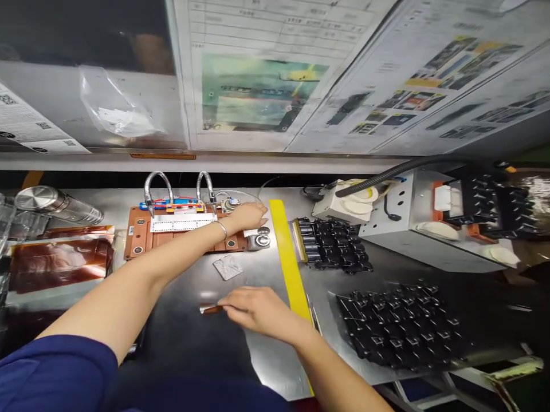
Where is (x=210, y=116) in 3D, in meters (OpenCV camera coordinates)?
(-0.104, -0.195, 0.276)

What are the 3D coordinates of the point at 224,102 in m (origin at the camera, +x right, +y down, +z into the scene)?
(-0.075, -0.208, 0.259)

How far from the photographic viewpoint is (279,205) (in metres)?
0.663

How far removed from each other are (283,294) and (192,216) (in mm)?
392

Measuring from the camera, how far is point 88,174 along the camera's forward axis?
3.758 feet

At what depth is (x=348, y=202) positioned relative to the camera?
632 millimetres

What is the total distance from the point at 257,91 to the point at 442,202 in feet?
1.988

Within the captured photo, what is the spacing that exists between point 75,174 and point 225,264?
5.495 ft

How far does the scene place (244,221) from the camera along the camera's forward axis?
403 millimetres

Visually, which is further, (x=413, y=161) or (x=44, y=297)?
(x=413, y=161)

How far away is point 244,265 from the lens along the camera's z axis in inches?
20.88

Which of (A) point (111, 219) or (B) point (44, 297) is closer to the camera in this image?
(B) point (44, 297)

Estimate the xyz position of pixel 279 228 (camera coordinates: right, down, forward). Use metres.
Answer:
(0.010, 0.100, 0.622)

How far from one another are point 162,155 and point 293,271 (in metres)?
0.558

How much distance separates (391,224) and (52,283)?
93.9 centimetres

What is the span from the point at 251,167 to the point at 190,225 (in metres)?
0.310

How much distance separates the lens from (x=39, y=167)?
0.367 m

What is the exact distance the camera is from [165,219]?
16.63 inches

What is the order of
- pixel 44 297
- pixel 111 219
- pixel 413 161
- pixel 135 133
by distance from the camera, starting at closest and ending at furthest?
pixel 135 133
pixel 44 297
pixel 111 219
pixel 413 161

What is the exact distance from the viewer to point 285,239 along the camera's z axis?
61.6 cm

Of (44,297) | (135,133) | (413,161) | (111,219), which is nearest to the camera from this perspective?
(135,133)

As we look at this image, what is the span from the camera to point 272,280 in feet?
1.791
